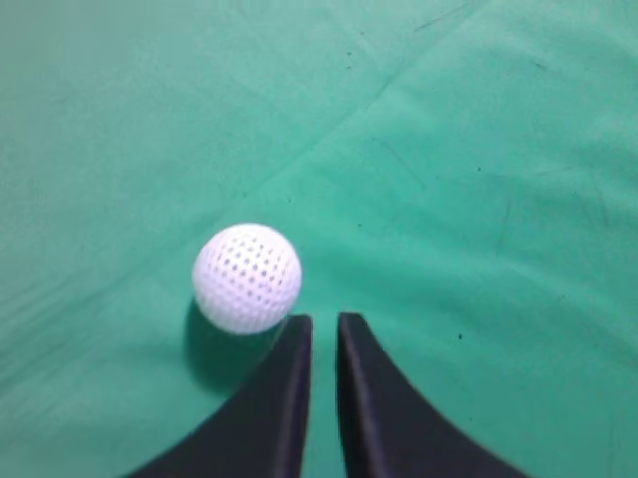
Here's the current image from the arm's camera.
Q: How distant is the spot at (376,448) from the ball located at (247,278)? Reply in plain English.
A: A straight line from the ball located at (247,278) to the spot at (376,448) would be 101 mm long.
Q: What's the z-distance of the ball located at (247,278) from the camera? Reply in plain English.
A: The ball located at (247,278) appears at a camera distance of 162 mm.
Q: Where along the depth axis is the spot at (376,448), counting from the camera? Reply in plain English.
A: The spot at (376,448) appears at a camera distance of 67 mm.
